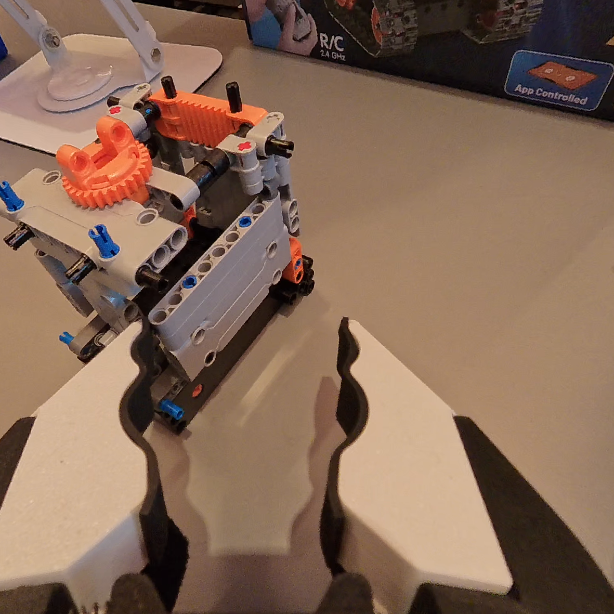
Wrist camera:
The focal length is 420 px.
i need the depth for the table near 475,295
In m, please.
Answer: Roughly 0.219 meters
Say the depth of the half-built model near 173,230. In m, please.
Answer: Roughly 0.126 meters
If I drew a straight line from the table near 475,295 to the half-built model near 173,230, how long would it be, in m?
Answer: Roughly 0.153 meters
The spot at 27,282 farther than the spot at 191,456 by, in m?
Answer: Roughly 0.074 meters
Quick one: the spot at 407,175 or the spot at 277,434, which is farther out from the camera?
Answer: The spot at 407,175
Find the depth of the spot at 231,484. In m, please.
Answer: Roughly 0.167 meters
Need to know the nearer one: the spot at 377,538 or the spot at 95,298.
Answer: The spot at 377,538
